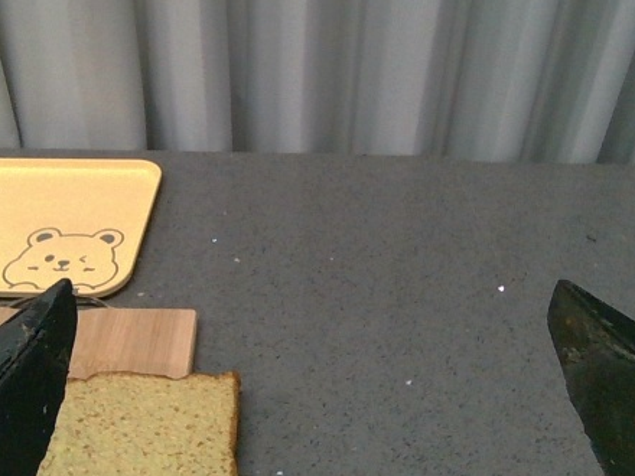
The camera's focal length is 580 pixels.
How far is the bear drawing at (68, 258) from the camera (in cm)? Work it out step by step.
Physical size ≈ 9.4 cm
Opposite edges: (16, 258), (114, 258)
Size in pixels = 114 - 16 = 98 px
Distance from the camera = focal length * physical size / size in pixels = 580 * 9.4 / 98 = 55.6 cm
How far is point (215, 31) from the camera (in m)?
0.667
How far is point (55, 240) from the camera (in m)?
0.572
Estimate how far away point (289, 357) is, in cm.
44.4
